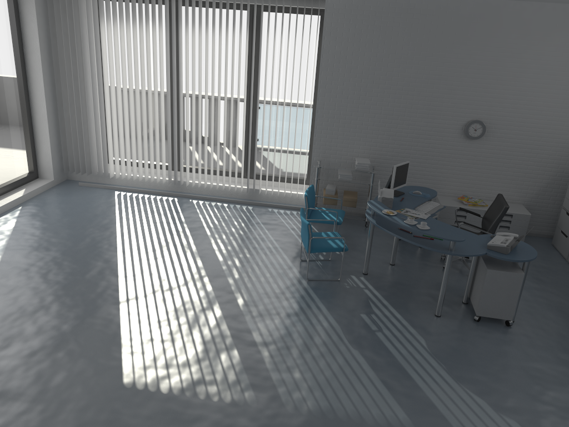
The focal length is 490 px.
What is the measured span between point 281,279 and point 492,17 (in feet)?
14.5

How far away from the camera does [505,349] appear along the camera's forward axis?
4.66 m

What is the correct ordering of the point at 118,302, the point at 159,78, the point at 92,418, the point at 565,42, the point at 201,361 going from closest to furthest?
1. the point at 92,418
2. the point at 201,361
3. the point at 118,302
4. the point at 565,42
5. the point at 159,78

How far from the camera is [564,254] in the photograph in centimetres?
674

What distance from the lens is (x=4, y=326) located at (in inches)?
177

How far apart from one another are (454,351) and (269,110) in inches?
189

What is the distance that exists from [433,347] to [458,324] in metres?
0.54

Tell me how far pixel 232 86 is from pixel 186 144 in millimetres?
1179

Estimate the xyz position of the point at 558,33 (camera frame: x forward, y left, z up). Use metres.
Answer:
(6.44, -3.59, 2.36)

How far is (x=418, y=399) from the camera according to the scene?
3.95m

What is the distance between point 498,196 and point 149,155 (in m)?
5.57

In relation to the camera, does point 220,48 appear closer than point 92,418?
No

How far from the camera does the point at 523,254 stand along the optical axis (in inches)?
192

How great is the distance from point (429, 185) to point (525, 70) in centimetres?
200

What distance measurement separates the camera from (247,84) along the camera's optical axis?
775 centimetres

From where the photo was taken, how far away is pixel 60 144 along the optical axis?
8.13m

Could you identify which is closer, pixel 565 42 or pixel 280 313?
pixel 280 313

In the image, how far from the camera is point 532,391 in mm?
4136

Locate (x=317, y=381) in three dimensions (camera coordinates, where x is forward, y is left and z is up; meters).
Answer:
(4.07, -0.27, -1.39)

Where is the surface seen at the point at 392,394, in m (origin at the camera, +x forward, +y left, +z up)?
(3.99, -0.87, -1.46)

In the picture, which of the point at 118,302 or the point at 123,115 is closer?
the point at 118,302

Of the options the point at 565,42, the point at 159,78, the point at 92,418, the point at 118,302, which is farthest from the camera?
the point at 159,78

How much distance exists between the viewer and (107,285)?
5.27 metres
